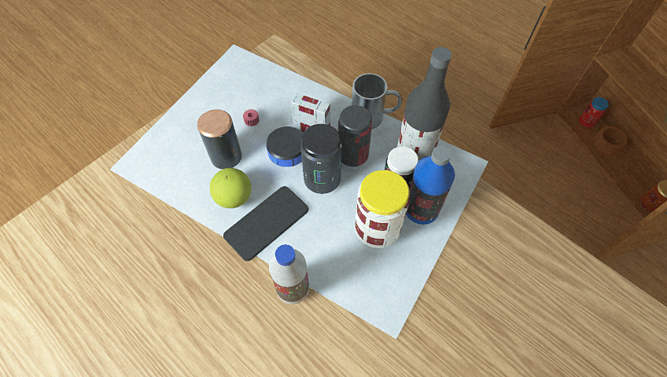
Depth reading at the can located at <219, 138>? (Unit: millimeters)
About 882 mm.
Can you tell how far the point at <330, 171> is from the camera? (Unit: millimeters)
About 877 mm.
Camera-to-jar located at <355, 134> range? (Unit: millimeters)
About 884 mm.
